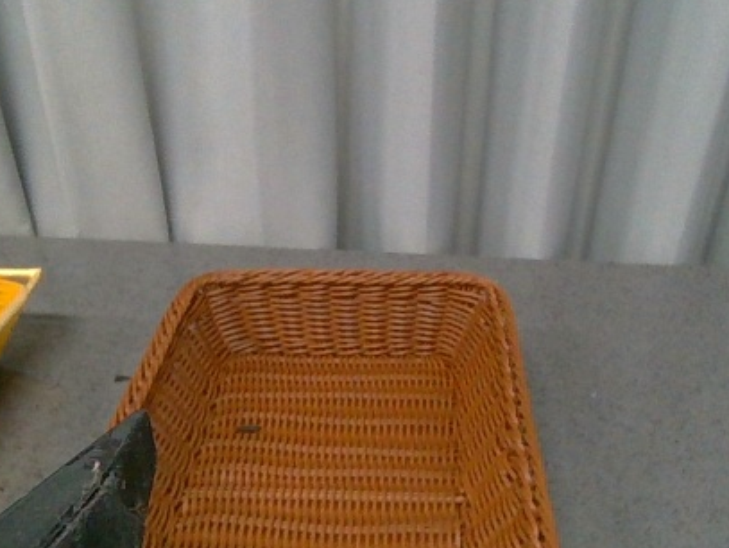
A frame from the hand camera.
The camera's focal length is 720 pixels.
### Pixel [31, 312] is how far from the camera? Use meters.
I'd estimate 0.633 m.

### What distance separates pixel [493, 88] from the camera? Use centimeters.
Roughly 66.9 cm.

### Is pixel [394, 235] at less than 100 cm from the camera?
Yes.

